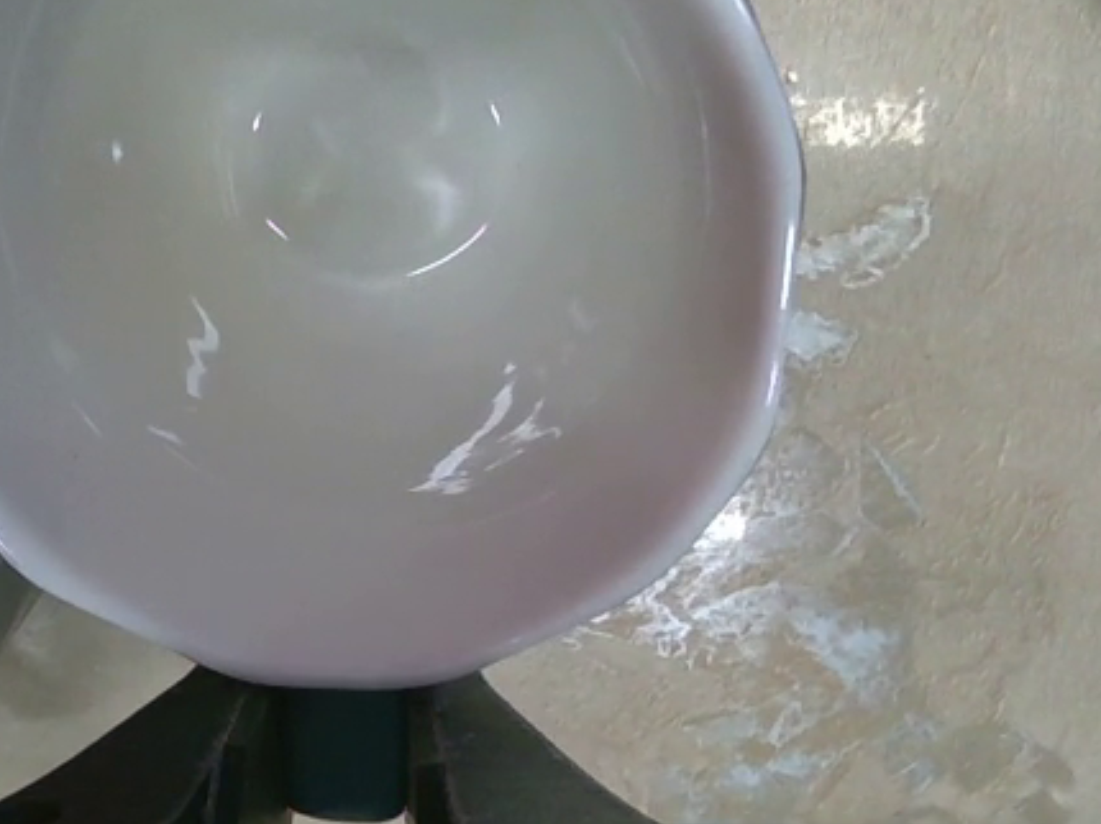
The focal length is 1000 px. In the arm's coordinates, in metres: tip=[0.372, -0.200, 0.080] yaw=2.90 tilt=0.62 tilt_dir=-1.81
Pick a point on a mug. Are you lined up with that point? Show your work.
Mug: pixel (316, 241)
Where the gripper would land if lowered straight down: (352, 618)
Gap right in the picture ≈ -0.002 m
Gap up in the picture ≈ 0.055 m
Picture right, in the arm's axes = (cos(yaw), sin(yaw)) = (cos(2.90), sin(2.90)) = (-0.971, 0.239)
Picture up, in the arm's axes = (-sin(yaw), cos(yaw)) = (-0.239, -0.971)
Move = gap right × picture right + gap up × picture up = -0.002 × (-0.971, 0.239) + 0.055 × (-0.239, -0.971) = (-0.011, -0.054) m
Target = tip + move = (0.372, -0.200) + (-0.011, -0.054) = (0.361, -0.254) m
Length of the move = √((-0.011)² + (-0.054)²) = 0.055 m
Lined up (within 0.02 m)? 0.055 ≥ 0.02, so no
